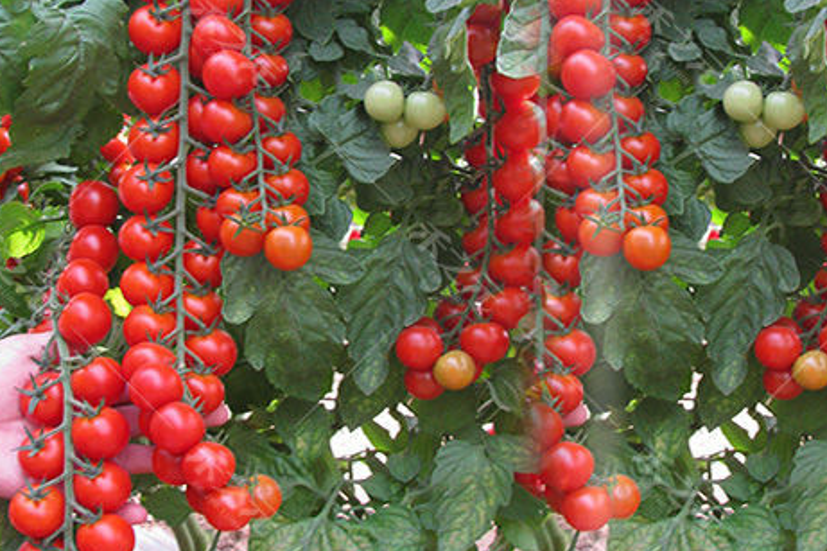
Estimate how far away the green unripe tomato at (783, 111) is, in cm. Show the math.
Edge pixels: (761, 112), (805, 112)
Physical size ≈ 3.5 cm
Apparent size = 805 − 761 = 44 px
Focal length ≈ 1010 px
Distance = focal length × physical size ÷ apparent size = 1010 × 3.5 ÷ 44 = 80.3 cm
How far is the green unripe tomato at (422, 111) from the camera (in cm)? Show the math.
Edge pixels: (403, 111), (446, 111)
Physical size ≈ 3.6 cm
Apparent size = 446 − 403 = 43 px
Distance = focal length × physical size ÷ apparent size = 1010 × 3.6 ÷ 43 = 84.6 cm
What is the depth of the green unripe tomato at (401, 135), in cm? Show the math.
Edge pixels: (386, 143), (414, 125)
Physical size ≈ 2.8 cm
Apparent size = √((414 − 386)² + (143 − 125)²) = 33 px
Distance = focal length × physical size ÷ apparent size = 1010 × 2.8 ÷ 33 = 85.7 cm
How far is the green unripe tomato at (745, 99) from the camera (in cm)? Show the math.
Edge pixels: (742, 80), (742, 124)
Physical size ≈ 3.6 cm
Apparent size = 124 − 80 = 44 px
Distance = focal length × physical size ÷ apparent size = 1010 × 3.6 ÷ 44 = 82.6 cm
